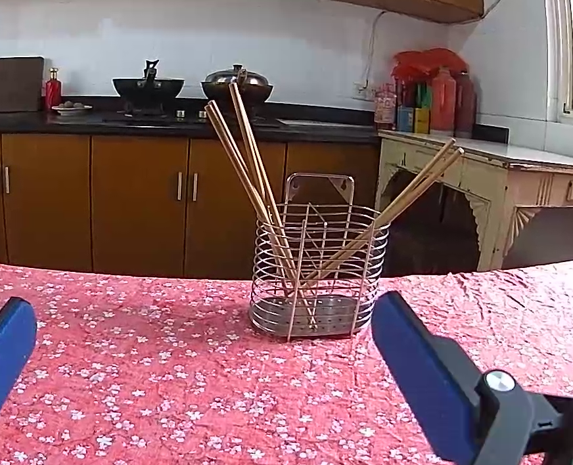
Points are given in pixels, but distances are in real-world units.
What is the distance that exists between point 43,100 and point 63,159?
0.611m

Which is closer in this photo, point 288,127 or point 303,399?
point 303,399

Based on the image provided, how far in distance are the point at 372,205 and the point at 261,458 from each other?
1.520 metres

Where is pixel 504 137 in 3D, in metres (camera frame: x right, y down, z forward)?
(1.125, -0.429, 1.805)

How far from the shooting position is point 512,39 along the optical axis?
1646 mm

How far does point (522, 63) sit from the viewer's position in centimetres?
161.6

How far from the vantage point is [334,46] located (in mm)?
2004

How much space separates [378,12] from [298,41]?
20.83 inches

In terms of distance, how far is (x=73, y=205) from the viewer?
138.6 centimetres

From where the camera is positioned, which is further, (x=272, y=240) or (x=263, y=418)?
(x=272, y=240)

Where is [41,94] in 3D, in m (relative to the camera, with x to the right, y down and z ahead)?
(-1.179, -0.661, 1.625)

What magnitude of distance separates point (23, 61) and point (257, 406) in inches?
79.67

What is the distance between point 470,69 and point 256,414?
2261mm

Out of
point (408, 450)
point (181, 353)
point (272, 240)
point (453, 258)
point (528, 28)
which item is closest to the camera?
point (408, 450)

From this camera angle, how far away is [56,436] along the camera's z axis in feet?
0.781

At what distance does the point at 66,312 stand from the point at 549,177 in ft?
3.678

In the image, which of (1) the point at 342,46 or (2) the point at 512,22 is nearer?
(2) the point at 512,22

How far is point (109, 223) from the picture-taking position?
1.448 meters

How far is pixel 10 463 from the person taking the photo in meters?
0.198

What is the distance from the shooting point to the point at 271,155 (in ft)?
5.007

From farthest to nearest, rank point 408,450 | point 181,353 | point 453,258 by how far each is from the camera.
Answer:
1. point 453,258
2. point 181,353
3. point 408,450

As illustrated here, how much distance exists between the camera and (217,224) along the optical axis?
5.120 feet

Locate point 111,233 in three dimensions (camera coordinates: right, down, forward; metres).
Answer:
(-0.670, 0.013, 1.463)
